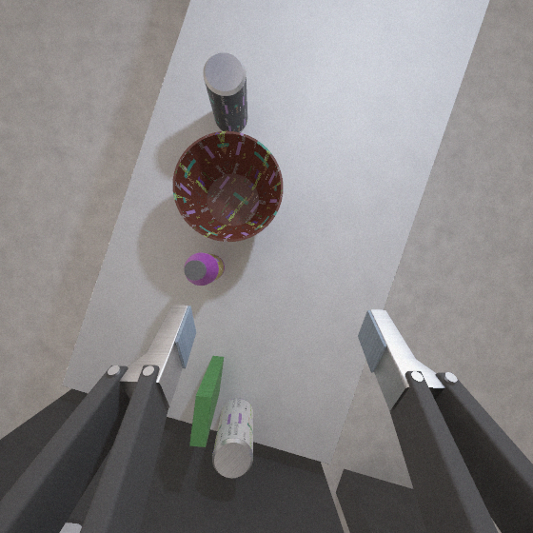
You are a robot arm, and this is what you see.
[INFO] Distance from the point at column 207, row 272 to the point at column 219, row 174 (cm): 22.2 cm
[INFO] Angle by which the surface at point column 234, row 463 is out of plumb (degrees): 90 deg
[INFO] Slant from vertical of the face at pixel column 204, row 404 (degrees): 90 deg
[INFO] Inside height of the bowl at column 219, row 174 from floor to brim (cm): 8.9 cm
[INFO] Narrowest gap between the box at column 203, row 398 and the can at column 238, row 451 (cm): 2.4 cm
